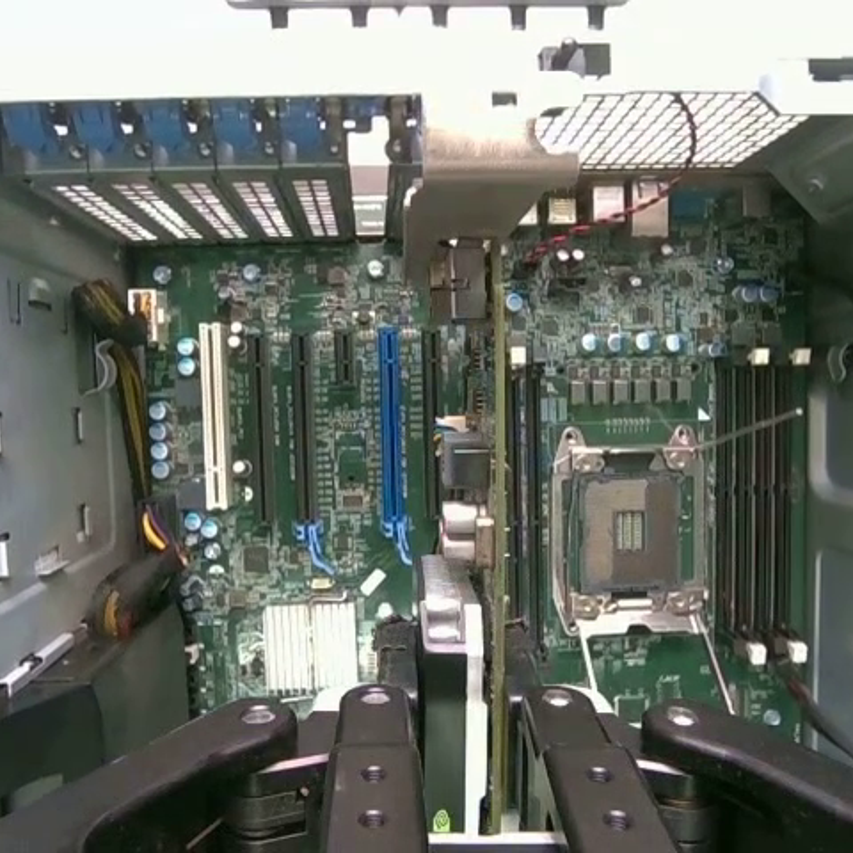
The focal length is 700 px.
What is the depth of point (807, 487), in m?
0.348
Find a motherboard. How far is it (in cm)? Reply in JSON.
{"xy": [324, 416], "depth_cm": 33.5}
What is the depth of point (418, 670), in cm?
12.7
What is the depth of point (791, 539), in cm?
34.7
